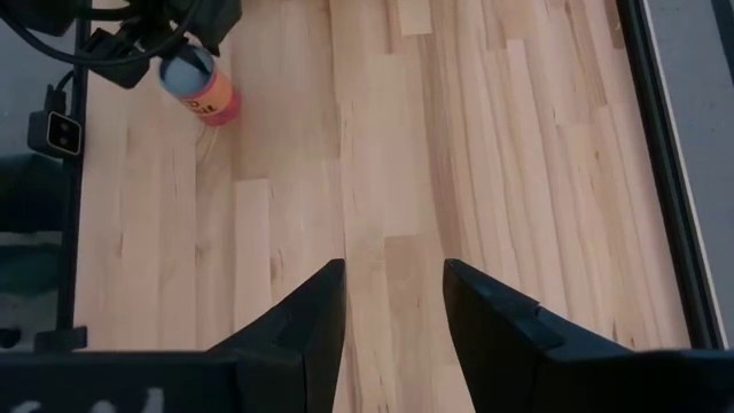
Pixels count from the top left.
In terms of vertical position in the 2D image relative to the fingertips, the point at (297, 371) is further down.
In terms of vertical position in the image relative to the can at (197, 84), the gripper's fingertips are further down.
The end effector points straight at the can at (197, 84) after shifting 7.4 inches left and 1.6 inches up.
